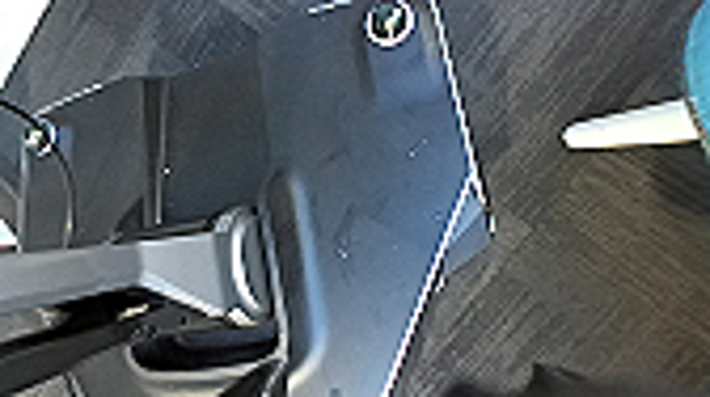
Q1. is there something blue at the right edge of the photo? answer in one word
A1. yes

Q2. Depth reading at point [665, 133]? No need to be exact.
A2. 384 millimeters

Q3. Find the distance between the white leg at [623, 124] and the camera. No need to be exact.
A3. 444 millimeters

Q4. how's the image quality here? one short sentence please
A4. the photo is blurry and low resolution, with little fine detail.

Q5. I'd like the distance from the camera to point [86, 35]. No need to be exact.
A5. 873 millimeters

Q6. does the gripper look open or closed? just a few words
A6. can't tell from this view

